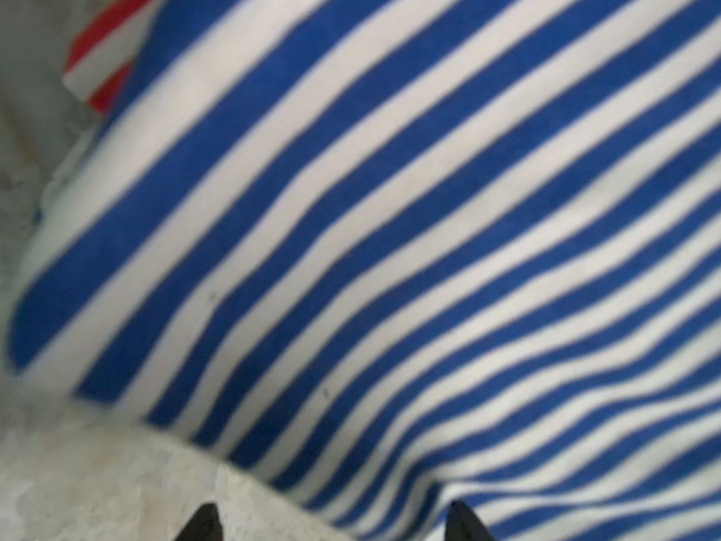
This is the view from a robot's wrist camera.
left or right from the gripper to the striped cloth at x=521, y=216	right
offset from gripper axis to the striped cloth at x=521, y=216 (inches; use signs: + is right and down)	(1.3, -2.4)
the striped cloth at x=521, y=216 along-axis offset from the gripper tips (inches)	0.3
